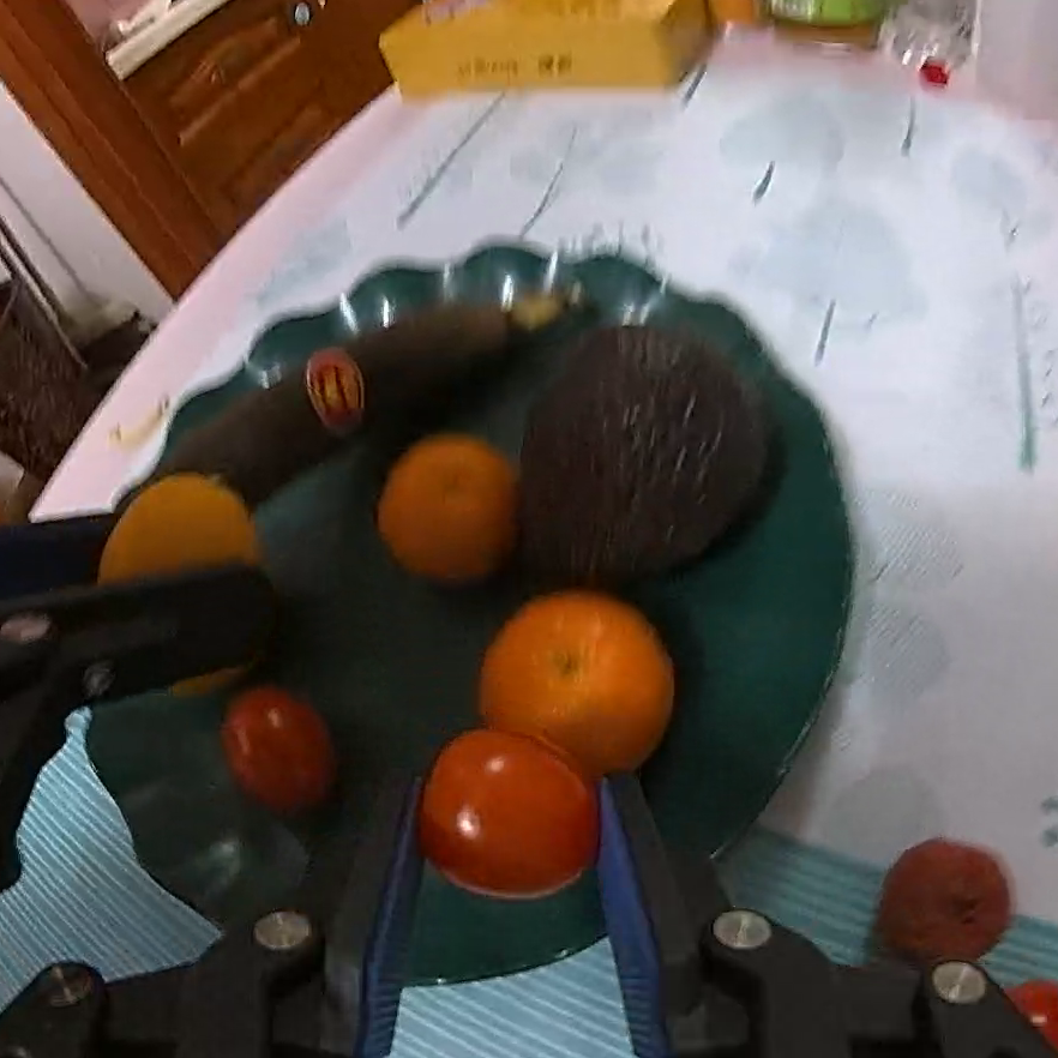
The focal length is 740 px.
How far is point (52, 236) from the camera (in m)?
1.015
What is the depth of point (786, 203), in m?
0.258
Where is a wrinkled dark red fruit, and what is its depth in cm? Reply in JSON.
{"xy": [944, 903], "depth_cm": 12.6}
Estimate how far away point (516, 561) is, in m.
0.210
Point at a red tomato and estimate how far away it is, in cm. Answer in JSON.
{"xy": [506, 810], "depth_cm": 10.9}
